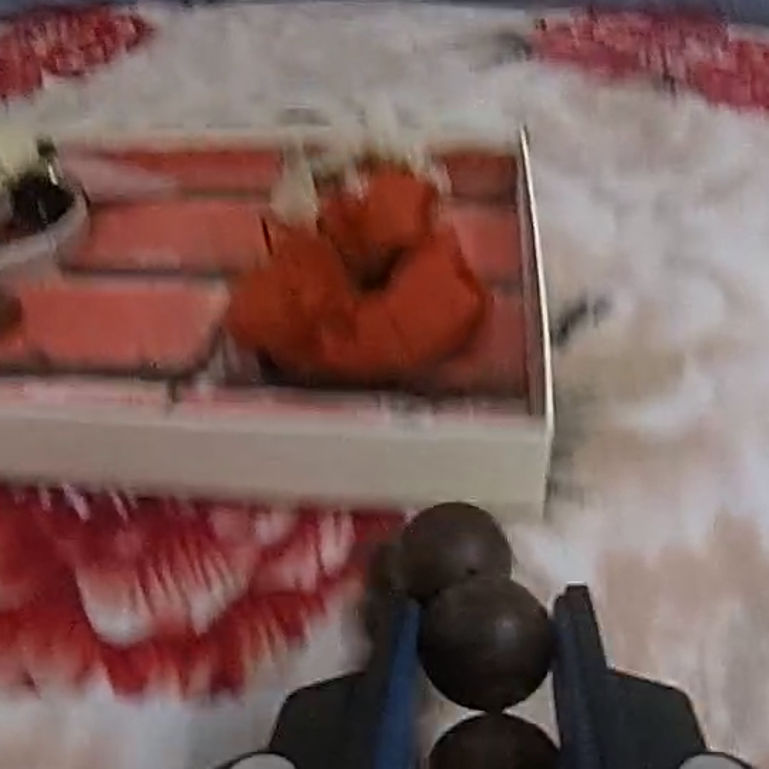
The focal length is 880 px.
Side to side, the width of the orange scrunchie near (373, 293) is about 8.3 cm.
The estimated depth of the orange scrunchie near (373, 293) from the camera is 29.9 cm.
